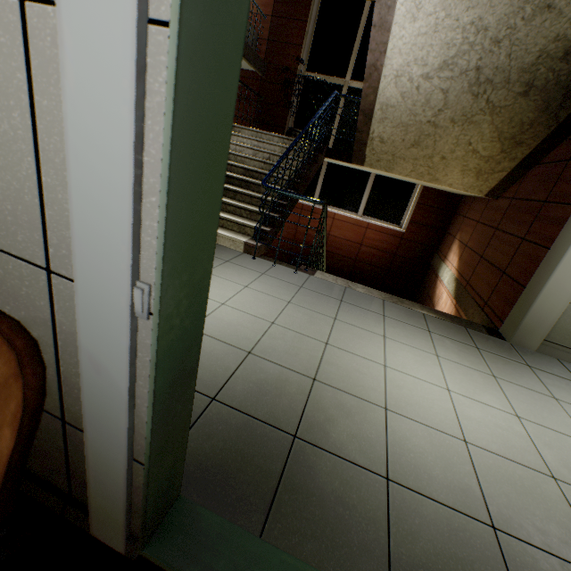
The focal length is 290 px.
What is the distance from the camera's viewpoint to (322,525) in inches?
46.5

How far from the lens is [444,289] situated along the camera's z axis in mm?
6195

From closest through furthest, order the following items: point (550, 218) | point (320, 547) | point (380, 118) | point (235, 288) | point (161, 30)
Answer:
1. point (161, 30)
2. point (320, 547)
3. point (235, 288)
4. point (550, 218)
5. point (380, 118)

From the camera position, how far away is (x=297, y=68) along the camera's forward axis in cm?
750

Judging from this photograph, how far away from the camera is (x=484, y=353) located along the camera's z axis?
9.70 ft

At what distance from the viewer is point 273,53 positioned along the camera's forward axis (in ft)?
24.8

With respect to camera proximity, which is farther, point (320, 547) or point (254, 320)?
point (254, 320)

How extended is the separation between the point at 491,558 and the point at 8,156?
83.8 inches

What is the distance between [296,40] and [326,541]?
31.3 ft

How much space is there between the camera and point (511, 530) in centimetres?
135

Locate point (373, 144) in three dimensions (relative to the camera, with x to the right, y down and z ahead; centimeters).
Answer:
(154, -246, 500)

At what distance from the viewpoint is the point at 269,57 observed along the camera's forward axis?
25.0ft

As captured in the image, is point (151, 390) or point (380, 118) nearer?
point (151, 390)

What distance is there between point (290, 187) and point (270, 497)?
4.62m

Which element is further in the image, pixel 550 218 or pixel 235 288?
pixel 550 218

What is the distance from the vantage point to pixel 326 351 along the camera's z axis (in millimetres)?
2336

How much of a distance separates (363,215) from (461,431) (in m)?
7.20

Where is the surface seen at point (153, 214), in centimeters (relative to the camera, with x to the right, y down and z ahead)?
(-24, -13, 52)

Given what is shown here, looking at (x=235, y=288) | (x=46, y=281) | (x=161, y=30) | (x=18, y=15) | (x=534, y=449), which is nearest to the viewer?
(x=161, y=30)

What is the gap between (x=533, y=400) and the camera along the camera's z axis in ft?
7.84

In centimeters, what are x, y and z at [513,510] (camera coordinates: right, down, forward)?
(115, 114, 144)

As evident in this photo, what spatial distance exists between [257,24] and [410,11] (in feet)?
20.6

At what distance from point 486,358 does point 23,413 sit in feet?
11.4
